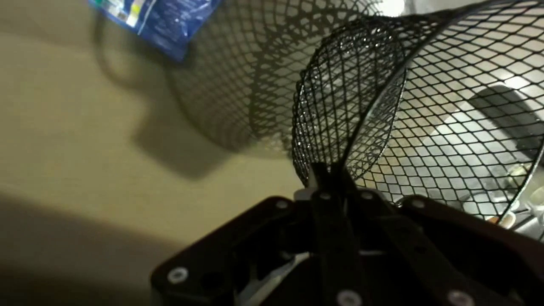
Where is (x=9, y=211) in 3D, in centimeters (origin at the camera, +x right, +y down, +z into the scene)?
(-26.5, 5.8, 31.2)

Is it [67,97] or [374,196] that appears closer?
[374,196]

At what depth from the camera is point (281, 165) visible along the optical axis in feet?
1.08

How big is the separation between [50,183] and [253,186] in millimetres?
196

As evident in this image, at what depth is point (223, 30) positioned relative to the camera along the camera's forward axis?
23.7 cm

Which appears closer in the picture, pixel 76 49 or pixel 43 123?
pixel 76 49

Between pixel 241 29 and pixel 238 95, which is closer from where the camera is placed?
pixel 241 29

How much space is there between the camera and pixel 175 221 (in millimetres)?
359

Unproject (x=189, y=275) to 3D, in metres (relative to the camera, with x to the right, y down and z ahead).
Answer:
(-0.023, 0.033, 0.085)

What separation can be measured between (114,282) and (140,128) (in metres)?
0.26

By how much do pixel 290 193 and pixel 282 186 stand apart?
16mm

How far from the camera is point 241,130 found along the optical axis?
11.61 inches

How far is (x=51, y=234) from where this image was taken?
34.1cm

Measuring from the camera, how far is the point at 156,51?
0.783ft

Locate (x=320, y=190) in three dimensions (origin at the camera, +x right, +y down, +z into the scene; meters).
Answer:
(0.020, 0.016, 0.134)

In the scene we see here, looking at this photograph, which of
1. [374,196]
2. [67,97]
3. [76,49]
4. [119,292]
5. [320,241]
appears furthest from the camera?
[119,292]

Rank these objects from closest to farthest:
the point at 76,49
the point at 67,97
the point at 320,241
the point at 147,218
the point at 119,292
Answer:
the point at 320,241
the point at 76,49
the point at 67,97
the point at 147,218
the point at 119,292

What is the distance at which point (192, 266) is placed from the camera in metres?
0.09

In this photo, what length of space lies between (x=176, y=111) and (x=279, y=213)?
190mm

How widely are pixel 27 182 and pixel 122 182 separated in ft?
0.27

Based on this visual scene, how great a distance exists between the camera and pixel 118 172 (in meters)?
0.30

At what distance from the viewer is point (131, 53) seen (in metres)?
0.24

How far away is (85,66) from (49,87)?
0.116 ft
